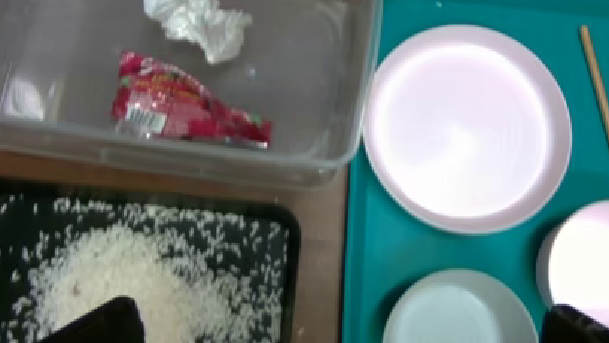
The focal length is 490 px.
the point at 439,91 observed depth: 428 millimeters
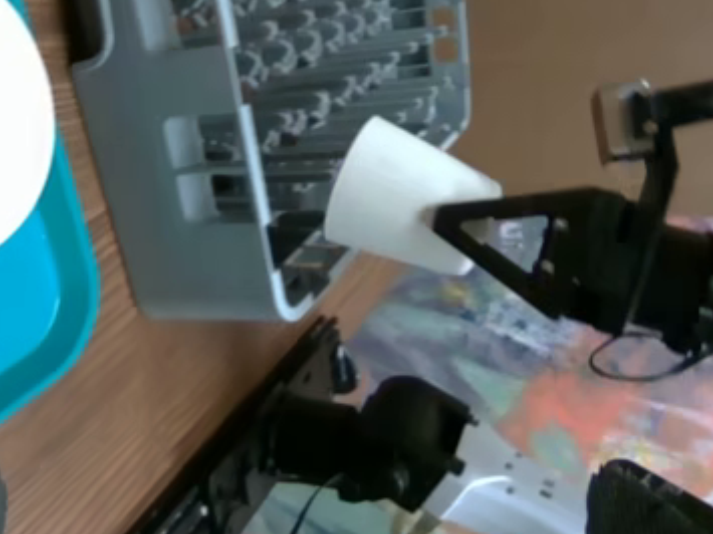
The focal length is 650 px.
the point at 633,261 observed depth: 309 millimeters
